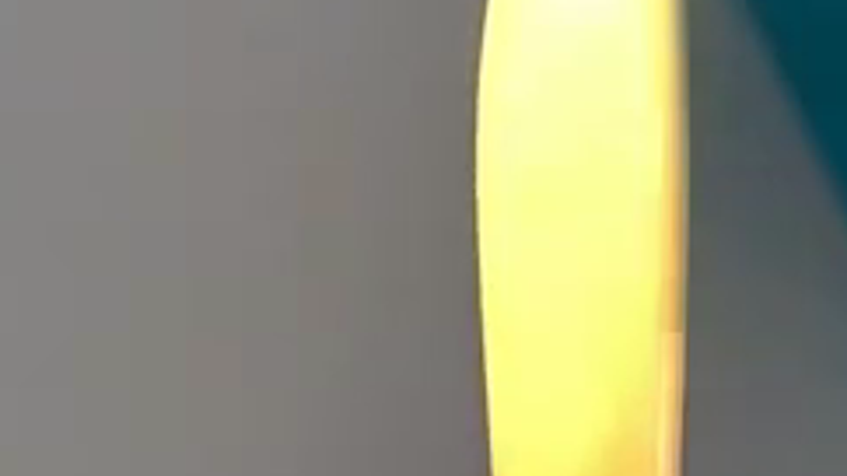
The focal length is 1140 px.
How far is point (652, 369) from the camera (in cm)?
9.2
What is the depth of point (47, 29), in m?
0.177
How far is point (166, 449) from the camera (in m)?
0.164
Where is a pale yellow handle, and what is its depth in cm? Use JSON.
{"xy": [579, 155], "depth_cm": 8.7}
